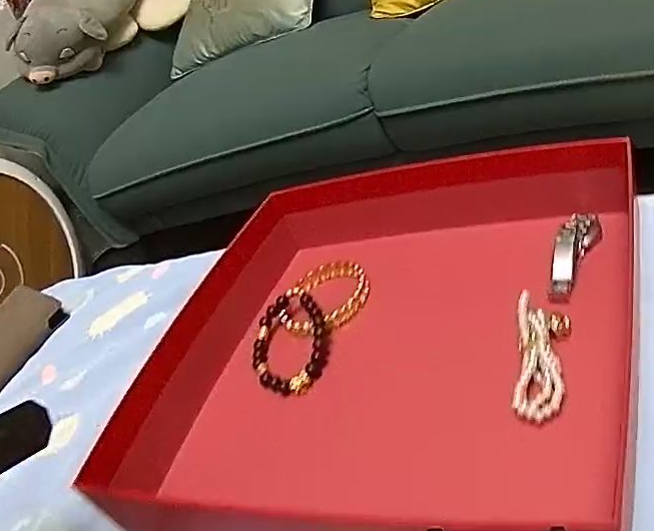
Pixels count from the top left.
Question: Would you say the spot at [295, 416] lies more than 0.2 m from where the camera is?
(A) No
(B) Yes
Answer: (B)

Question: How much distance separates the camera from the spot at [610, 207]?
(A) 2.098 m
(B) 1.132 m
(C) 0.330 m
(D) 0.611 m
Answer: (C)

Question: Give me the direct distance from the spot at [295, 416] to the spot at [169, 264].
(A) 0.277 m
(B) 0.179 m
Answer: (A)

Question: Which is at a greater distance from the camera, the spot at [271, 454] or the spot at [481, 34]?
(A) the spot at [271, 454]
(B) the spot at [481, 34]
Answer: (B)

